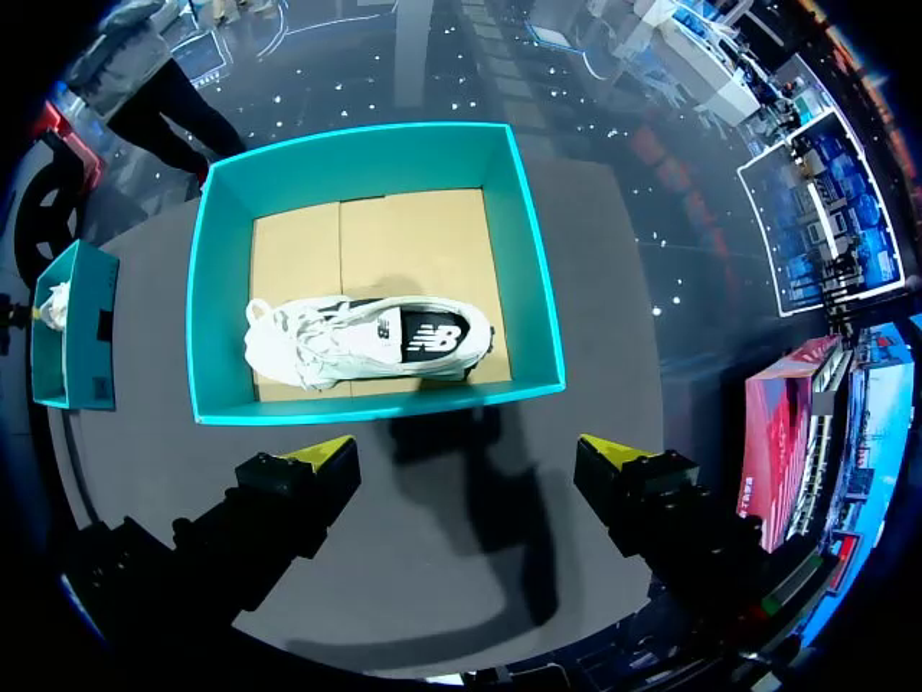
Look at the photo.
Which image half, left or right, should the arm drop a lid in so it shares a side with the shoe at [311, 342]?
Left.
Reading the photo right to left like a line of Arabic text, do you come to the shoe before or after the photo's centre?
After.
